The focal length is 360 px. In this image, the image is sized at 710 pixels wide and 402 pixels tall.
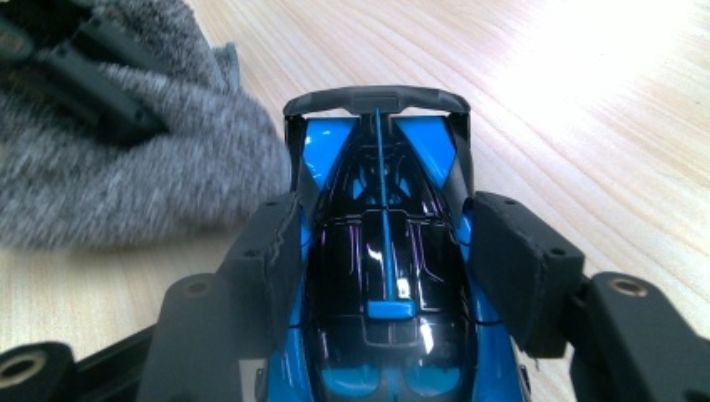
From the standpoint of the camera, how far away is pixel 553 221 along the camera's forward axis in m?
0.140

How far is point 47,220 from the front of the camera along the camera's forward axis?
11.2cm

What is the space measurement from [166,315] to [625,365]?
0.067m

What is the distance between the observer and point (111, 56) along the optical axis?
12.6cm

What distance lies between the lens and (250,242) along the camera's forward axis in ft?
0.238

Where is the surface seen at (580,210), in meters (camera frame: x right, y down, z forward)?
(0.090, 0.003, 0.143)

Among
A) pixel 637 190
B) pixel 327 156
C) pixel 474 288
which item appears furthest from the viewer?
pixel 637 190

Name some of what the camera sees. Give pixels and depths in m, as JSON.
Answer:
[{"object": "blue-and-black toy car", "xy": [385, 277], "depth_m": 0.085}]

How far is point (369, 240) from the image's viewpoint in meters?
0.091

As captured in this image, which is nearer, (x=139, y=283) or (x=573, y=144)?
(x=139, y=283)

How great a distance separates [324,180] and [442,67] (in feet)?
0.429

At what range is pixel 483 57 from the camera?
0.207 meters

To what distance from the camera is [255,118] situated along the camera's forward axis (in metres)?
0.122

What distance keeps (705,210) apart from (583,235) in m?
0.052

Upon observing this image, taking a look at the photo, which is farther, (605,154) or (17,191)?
(605,154)

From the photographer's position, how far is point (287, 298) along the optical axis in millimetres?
80

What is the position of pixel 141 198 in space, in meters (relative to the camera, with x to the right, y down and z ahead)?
(-0.068, -0.001, 0.117)

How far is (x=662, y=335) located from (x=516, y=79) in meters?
0.170
